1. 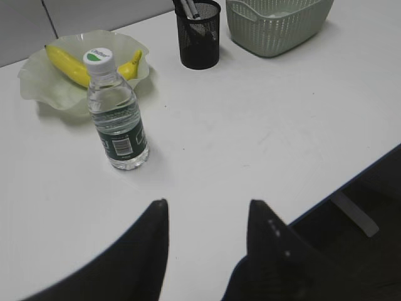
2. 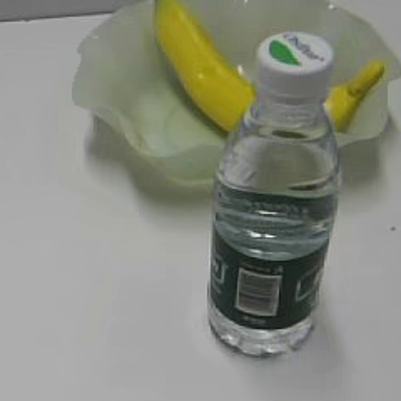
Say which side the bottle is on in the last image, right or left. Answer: right
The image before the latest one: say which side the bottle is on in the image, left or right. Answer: left
